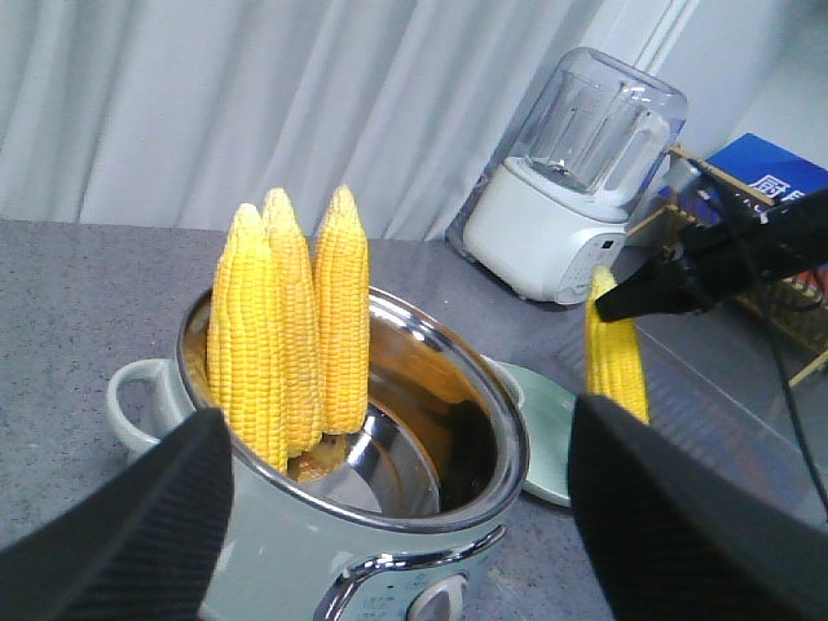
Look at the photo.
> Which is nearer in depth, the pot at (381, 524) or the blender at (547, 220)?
pot
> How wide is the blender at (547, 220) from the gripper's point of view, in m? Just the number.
0.211
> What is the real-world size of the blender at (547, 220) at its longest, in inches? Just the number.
14.1
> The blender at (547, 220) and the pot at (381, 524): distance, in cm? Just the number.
69.4
